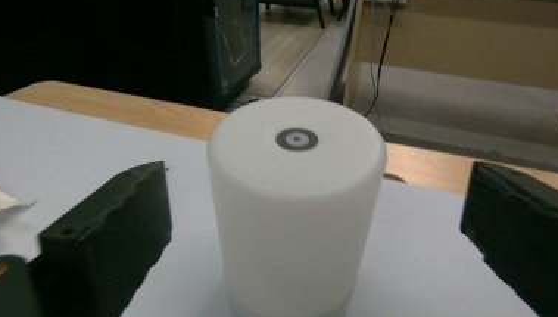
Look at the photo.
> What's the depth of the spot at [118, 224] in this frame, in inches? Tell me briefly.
Looking through the camera, the spot at [118, 224] is about 2.9 inches away.
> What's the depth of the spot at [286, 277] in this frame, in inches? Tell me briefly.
Looking through the camera, the spot at [286, 277] is about 5.8 inches away.
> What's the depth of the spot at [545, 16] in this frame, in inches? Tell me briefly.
Looking through the camera, the spot at [545, 16] is about 44.7 inches away.
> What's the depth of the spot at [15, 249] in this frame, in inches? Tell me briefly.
Looking through the camera, the spot at [15, 249] is about 9.6 inches away.
